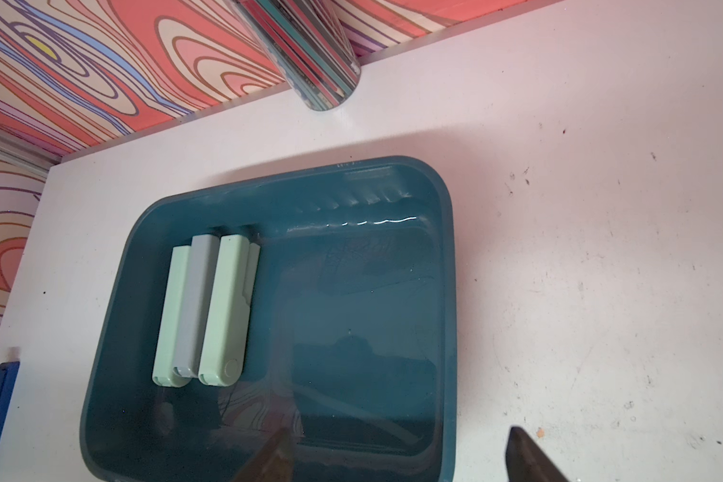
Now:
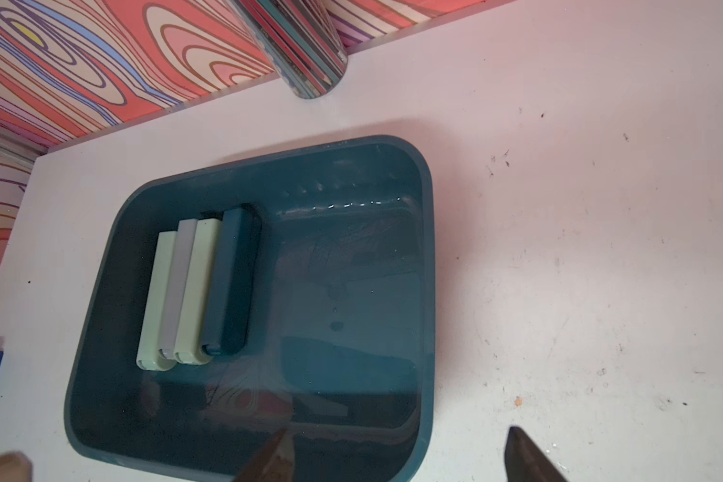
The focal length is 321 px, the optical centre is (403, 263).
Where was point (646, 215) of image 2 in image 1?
[676, 239]
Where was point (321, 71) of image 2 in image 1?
[334, 83]
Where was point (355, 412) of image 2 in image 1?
[370, 437]
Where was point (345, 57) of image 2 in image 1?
[358, 68]
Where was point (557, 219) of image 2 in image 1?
[580, 241]
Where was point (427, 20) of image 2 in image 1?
[442, 29]
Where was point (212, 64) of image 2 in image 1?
[223, 75]
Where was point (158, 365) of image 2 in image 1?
[172, 382]
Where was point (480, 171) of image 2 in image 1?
[499, 188]
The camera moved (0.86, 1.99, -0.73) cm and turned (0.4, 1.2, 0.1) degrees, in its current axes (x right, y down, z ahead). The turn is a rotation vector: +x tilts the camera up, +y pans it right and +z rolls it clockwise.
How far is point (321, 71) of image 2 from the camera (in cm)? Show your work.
Same point in image 1: (334, 83)
Lens distortion: small, but non-square pixels can throw off triangulation
Depth: about 37.8 cm
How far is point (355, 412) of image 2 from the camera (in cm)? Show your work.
Same point in image 1: (370, 437)
Lens distortion: small, but non-square pixels can throw off triangulation
Depth: about 28.2 cm
